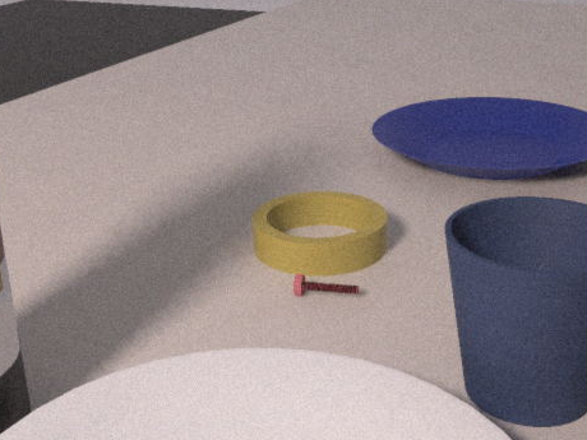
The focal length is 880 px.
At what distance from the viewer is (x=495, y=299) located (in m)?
0.41

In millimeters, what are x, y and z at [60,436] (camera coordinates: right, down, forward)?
(-110, 102, 414)

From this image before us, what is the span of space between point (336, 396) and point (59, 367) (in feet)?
0.54

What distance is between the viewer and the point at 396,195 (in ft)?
2.38

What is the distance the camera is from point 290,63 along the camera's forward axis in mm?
1174

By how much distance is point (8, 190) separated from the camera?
0.76 meters

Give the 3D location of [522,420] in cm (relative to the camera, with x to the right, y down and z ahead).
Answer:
(11.2, 9.8, 43.9)

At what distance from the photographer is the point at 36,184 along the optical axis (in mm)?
776

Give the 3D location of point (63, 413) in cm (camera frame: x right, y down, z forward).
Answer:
(-11.2, 9.4, 42.4)

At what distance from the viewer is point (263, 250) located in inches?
24.07

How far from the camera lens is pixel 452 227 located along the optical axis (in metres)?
0.45

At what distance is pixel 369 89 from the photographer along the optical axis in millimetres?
1034

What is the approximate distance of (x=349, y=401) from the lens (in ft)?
1.44
